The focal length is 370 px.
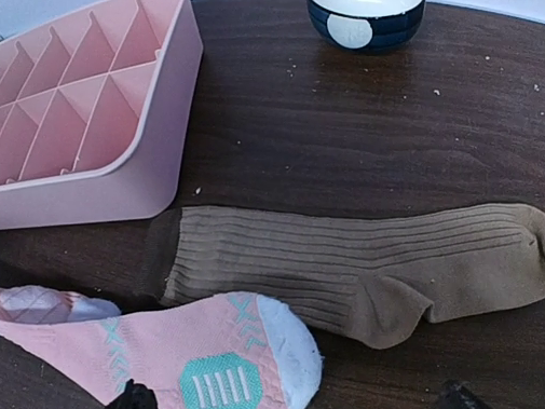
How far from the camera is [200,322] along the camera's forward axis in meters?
0.208

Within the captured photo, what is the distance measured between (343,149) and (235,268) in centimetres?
12.4

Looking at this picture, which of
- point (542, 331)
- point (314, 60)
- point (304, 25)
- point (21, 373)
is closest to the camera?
point (542, 331)

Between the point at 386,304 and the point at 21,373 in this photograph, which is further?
the point at 21,373

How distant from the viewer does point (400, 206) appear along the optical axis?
253 millimetres

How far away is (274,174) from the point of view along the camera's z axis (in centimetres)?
28.2

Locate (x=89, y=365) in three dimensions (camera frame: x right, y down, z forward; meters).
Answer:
(-0.119, 0.103, 0.201)

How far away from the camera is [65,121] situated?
29.0cm

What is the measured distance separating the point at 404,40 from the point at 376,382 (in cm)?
28.1

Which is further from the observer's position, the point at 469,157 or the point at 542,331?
the point at 469,157

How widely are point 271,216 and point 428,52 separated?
0.765 ft

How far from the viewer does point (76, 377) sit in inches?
7.86

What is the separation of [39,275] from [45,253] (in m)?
0.022

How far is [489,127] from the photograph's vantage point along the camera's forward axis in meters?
0.271

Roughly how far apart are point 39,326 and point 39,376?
0.077 m

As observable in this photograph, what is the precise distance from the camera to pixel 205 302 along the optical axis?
0.209 meters

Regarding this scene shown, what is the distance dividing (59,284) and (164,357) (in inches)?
5.25

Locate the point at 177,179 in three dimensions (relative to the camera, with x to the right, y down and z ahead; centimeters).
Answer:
(-7.4, -1.9, 27.8)

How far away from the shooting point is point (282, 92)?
1.062 ft

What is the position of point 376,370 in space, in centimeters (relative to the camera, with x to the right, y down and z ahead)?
(6.3, 10.3, 20.4)

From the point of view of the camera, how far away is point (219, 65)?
1.174ft

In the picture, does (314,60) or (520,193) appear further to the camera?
(314,60)

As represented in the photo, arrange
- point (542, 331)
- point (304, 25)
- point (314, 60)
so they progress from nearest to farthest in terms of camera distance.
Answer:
point (542, 331) → point (314, 60) → point (304, 25)
